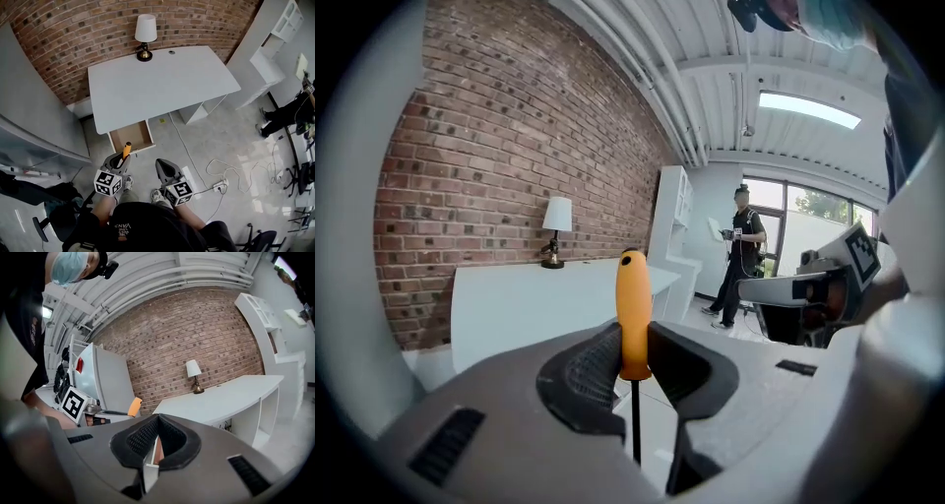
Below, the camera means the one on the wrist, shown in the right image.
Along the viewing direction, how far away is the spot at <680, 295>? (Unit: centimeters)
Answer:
167.4 cm
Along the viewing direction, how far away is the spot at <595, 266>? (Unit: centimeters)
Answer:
99.4 cm
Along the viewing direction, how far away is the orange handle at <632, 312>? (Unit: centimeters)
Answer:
9.9 cm
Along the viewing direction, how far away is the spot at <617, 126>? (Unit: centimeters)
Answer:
107.8 cm
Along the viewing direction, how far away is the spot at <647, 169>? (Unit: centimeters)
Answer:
164.1 cm
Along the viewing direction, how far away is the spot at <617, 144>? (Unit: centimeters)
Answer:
114.1 cm
